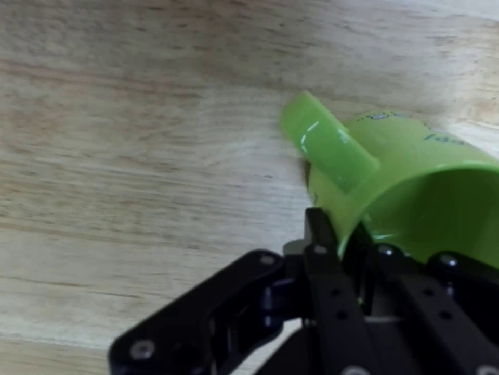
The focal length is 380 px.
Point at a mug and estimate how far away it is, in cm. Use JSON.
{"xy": [422, 204], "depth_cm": 21.5}
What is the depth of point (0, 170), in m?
0.230
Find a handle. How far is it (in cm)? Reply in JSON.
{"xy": [314, 129], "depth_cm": 14.8}
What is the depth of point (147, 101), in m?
0.214
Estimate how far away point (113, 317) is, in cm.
27.4
